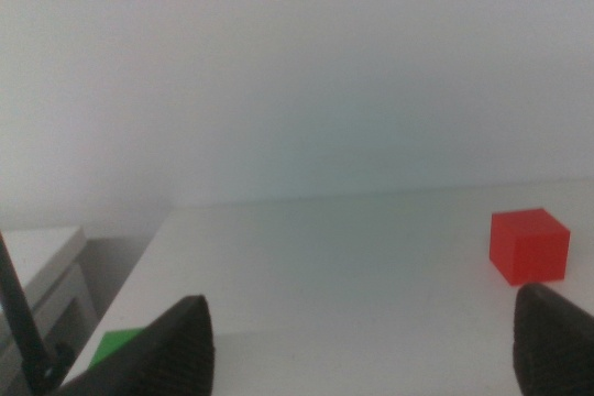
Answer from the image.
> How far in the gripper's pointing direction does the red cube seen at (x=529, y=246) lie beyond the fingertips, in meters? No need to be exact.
0.29 meters along the approach axis.
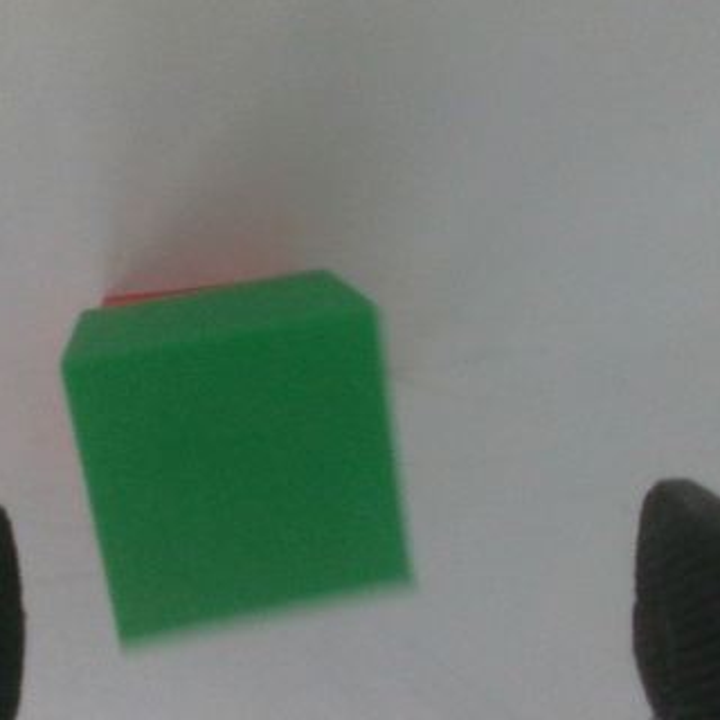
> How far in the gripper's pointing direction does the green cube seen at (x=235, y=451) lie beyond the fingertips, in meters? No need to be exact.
0.03 meters along the approach axis.
